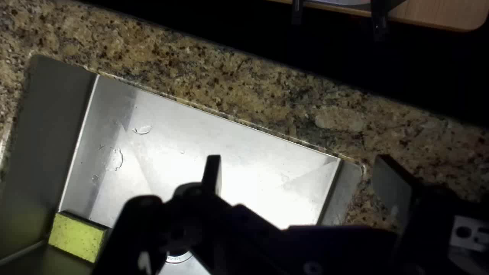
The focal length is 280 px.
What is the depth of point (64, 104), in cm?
53.1
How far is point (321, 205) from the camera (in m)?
0.53
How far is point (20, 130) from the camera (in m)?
0.46
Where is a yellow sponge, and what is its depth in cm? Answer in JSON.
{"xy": [77, 236], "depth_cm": 59.3}
